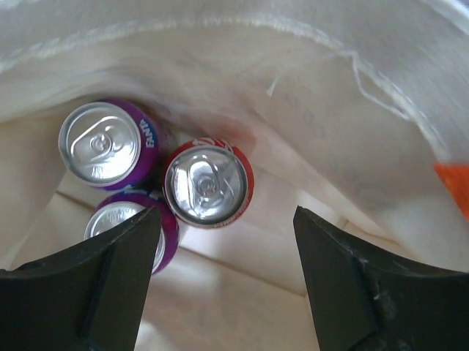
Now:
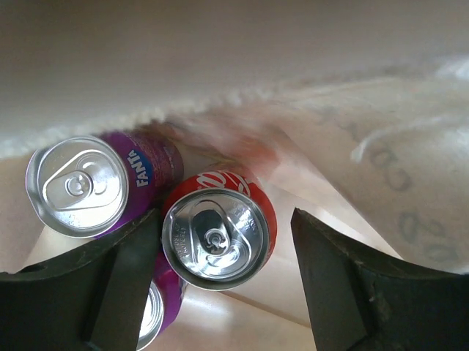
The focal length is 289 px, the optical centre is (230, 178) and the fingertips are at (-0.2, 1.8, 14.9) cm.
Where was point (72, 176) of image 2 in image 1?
[96, 136]
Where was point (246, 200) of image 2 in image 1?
[230, 155]
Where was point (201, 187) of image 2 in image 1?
[196, 146]
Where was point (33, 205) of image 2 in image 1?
[63, 159]
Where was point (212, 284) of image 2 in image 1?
[203, 224]
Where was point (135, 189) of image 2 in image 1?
[144, 148]
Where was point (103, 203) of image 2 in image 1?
[119, 158]
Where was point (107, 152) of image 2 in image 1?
[124, 119]
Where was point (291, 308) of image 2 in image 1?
[268, 273]
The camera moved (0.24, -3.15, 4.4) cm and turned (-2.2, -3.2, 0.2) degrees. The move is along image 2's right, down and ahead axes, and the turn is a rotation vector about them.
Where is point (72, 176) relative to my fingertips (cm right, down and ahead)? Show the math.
Same point in image 1: (96, 136)
Lens distortion: small
Without the rotation = (96, 136) rotated by (2.2, 3.2, -0.2) degrees = (114, 126)
Disparity in y = 126 - 176 = -50 px
Pixels from centre = 126 - 178 = -52 px
Depth = (focal length × move down - pixels from centre × move ahead) / disparity = (289 × (-3.15) - (-52) × 4.4) / (-50) = (-910.35 - (-228.8)) / (-50) = -681.55 / (-50) = 13.6 cm
Right of the camera = (x - centre x) × depth / focal length = (72 - 230) × 13.6 / 289 = -7.4 cm
Down from the camera = (y - centre y) × depth / focal length = (176 - 178) × 13.6 / 289 = -0.1 cm
From the fingertips = (right, down, depth) - fingertips = (-7.4, -0.1, 13.6) - (-0.2, 1.8, 14.9) = (-7.2, -1.9, -1.3) cm
Would the fingertips close on that exact spot? no
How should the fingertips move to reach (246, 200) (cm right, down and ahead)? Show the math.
Same point in image 1: (230, 155)
Lens distortion: small
Without the rotation = (230, 155) rotated by (2.2, 3.2, -0.2) degrees = (246, 144)
Disparity in y = 144 - 200 = -56 px
Pixels from centre = 144 - 178 = -34 px
Depth = (focal length × move down - pixels from centre × move ahead) / disparity = (289 × (-3.15) - (-34) × 4.4) / (-56) = (-910.35 - (-149.6)) / (-56) = -760.75 / (-56) = 13.6 cm
Right of the camera = (x - centre x) × depth / focal length = (246 - 230) × 13.6 / 289 = 0.8 cm
Down from the camera = (y - centre y) × depth / focal length = (200 - 178) × 13.6 / 289 = 1.0 cm
From the fingertips = (right, down, depth) - fingertips = (0.8, 1.0, 13.6) - (-0.2, 1.8, 14.9) = (1.0, -0.8, -1.3) cm
Would the fingertips close on that exact spot? maybe
